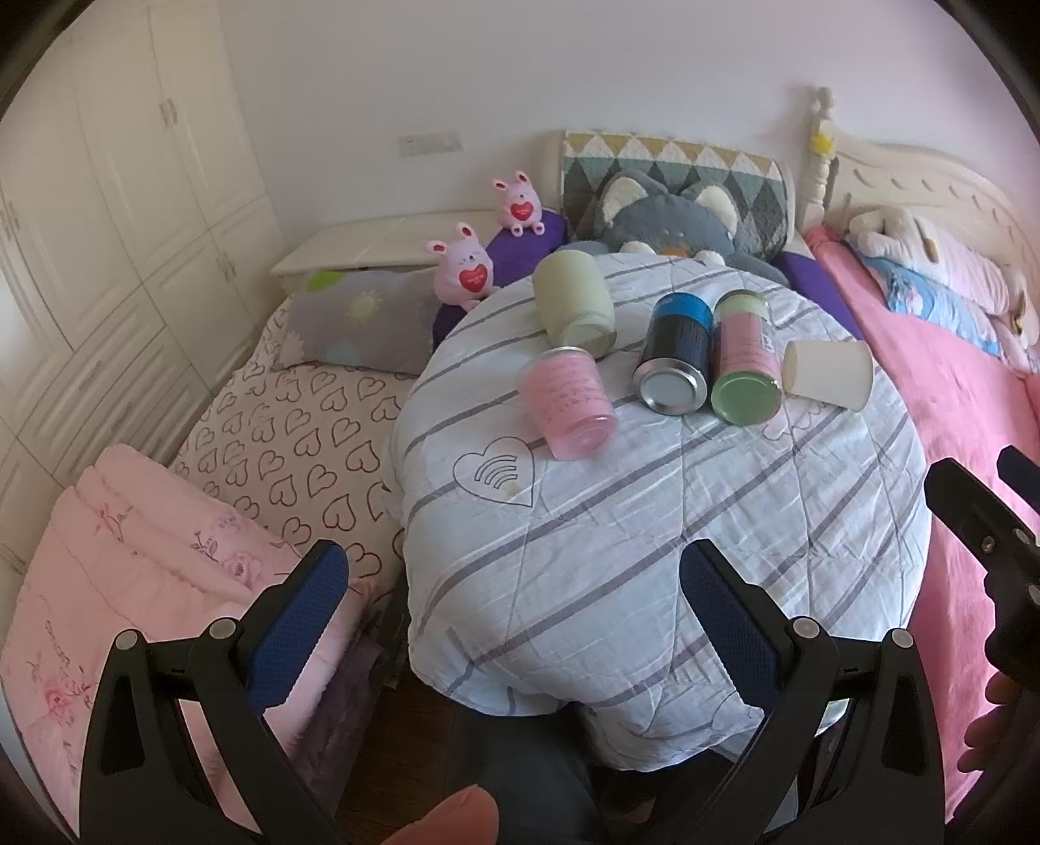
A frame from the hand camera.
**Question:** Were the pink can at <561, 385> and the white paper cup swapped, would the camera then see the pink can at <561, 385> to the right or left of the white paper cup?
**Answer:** Right.

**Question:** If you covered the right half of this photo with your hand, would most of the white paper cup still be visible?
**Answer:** No.

